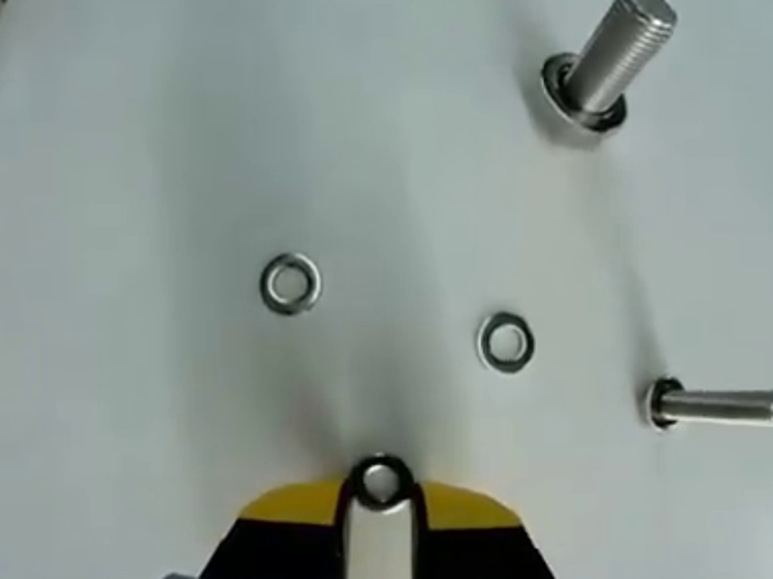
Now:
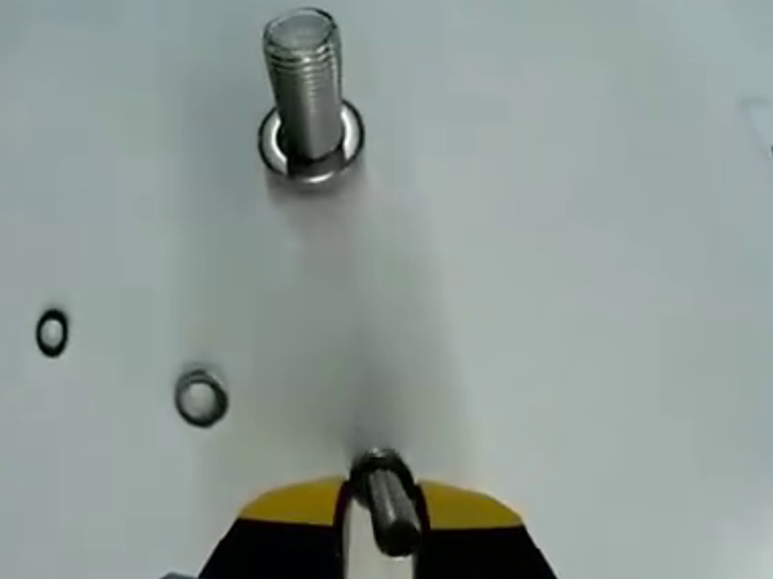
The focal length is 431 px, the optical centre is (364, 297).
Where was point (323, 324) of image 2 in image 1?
[597, 264]
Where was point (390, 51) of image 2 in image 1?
[586, 25]
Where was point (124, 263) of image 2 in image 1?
[375, 198]
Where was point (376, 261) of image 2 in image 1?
[627, 208]
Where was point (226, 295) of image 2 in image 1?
[505, 235]
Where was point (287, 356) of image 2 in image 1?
[571, 296]
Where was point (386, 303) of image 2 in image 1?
[640, 247]
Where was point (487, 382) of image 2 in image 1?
[710, 318]
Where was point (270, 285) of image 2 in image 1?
[547, 226]
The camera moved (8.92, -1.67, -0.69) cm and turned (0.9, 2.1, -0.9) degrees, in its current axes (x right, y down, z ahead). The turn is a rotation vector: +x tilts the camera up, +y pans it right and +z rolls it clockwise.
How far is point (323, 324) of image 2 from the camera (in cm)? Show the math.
Match in image 1: (597, 264)
Lens distortion: too large to triangulate
Estimated depth: about 14.3 cm
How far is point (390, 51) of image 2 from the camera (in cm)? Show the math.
Match in image 1: (586, 25)
Lens distortion: too large to triangulate
Estimated depth: about 16.5 cm
